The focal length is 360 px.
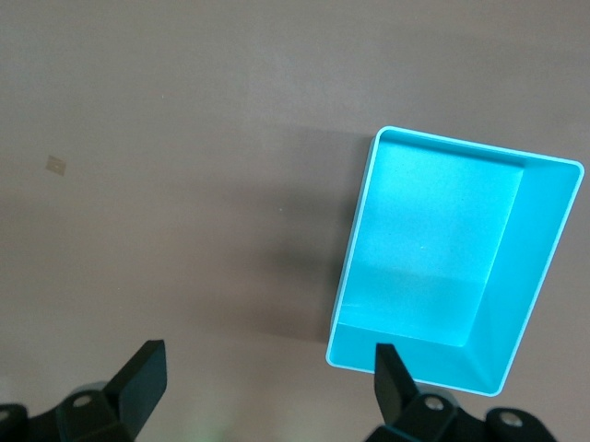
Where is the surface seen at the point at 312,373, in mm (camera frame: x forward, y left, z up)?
(598, -26, -254)

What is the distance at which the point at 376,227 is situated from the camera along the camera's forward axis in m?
0.54

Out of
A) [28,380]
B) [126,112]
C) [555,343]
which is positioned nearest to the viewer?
[126,112]

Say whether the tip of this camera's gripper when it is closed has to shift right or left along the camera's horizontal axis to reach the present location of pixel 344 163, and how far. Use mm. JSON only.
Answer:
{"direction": "right", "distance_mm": 79}

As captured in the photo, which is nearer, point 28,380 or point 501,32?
point 501,32

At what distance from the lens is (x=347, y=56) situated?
486mm

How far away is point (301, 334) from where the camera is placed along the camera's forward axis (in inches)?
22.94

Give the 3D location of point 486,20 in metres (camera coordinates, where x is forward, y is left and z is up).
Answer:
(0.466, -0.249, 0.266)

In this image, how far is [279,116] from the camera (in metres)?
0.51

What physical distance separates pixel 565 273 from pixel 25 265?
2.816ft

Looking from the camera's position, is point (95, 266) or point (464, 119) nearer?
point (464, 119)

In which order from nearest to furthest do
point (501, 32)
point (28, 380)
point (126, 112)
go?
point (501, 32) < point (126, 112) < point (28, 380)

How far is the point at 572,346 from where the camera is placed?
559mm

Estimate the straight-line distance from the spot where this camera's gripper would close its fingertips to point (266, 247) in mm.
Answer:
391

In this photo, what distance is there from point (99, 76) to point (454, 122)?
1.680ft

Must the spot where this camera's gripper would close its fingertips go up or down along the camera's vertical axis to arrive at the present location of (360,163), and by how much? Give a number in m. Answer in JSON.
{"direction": "up", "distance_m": 0.145}

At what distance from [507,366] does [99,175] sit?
63.9 cm

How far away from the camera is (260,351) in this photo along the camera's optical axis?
59.5 cm

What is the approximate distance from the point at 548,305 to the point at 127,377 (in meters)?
0.62

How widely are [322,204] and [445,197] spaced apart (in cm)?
18.0

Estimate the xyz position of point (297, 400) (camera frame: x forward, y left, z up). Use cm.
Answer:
(61.3, 0.0, -30.7)

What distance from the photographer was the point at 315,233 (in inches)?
21.36

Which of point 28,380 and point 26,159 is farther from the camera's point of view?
point 28,380

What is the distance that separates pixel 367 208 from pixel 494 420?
1.457ft

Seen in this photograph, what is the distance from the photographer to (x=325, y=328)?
0.58m

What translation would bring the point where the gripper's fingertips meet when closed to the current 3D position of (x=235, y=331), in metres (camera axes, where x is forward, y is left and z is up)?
(0.425, 0.091, -0.122)

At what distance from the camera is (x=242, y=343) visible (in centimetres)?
59.3
